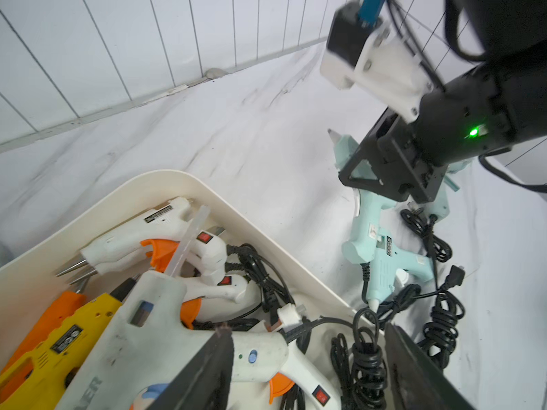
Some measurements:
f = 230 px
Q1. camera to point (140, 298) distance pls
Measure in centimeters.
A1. About 19.6 cm from the camera.

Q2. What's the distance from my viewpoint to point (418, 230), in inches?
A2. Around 13.3 in.

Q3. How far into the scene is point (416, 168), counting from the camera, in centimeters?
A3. About 16.4 cm.

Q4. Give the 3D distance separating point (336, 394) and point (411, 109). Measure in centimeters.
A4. Best guess: 25.0 cm.

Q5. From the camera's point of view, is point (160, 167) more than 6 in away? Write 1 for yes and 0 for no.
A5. 1

